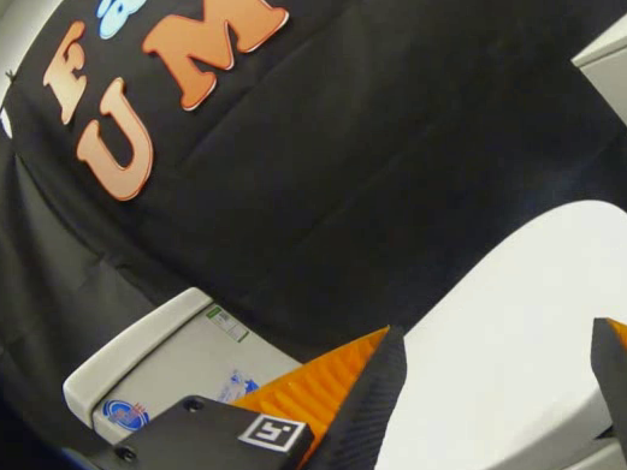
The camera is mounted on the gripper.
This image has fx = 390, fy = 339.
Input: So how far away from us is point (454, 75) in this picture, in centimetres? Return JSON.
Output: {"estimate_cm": 87.4}
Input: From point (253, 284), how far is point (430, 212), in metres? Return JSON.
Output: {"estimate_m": 0.598}
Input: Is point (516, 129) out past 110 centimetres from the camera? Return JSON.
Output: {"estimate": false}
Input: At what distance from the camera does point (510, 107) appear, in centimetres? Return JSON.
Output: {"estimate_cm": 86.3}
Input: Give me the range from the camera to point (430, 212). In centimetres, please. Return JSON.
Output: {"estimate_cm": 101.5}
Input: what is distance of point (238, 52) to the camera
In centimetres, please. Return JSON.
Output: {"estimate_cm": 97.1}
